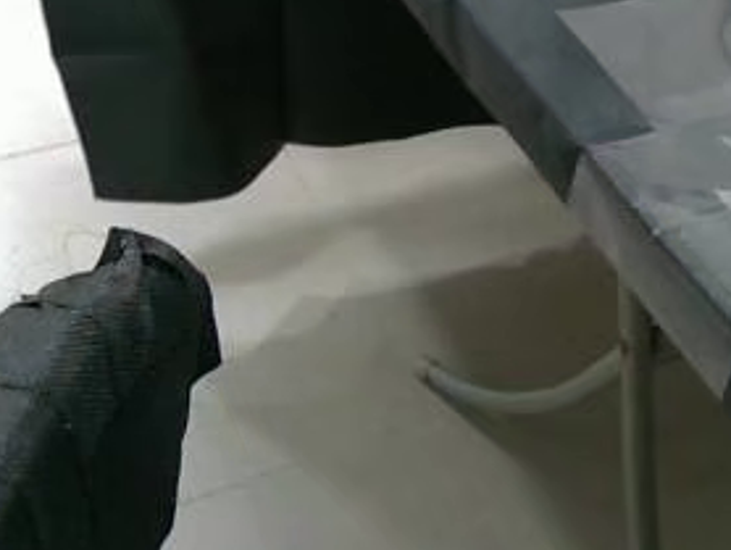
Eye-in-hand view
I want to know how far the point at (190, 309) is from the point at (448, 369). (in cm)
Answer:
96.3
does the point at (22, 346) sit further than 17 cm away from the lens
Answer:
nope
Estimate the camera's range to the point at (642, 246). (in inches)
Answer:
8.4
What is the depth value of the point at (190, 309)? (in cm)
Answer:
10.3
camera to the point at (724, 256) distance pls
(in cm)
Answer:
20.2
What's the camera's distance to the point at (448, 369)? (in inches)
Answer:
41.6
